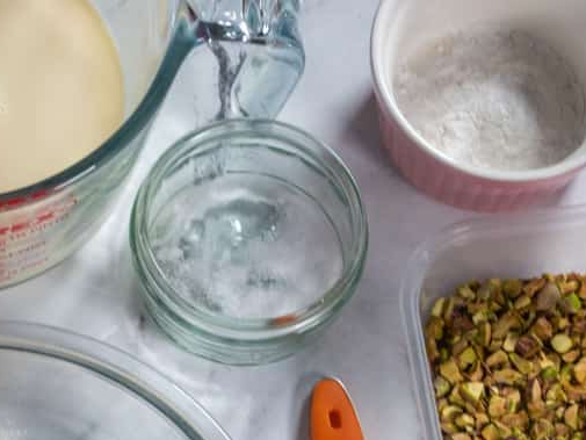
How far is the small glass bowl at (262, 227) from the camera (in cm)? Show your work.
Endpoints: (248, 119), (248, 365)
Real size: about 7.5 cm
Size in pixels = 365 - 119 = 246 px
Focal length: about 1920 px
Distance = focal length * real size / size in pixels = 1920 * 7.5 / 246 = 58.5 cm
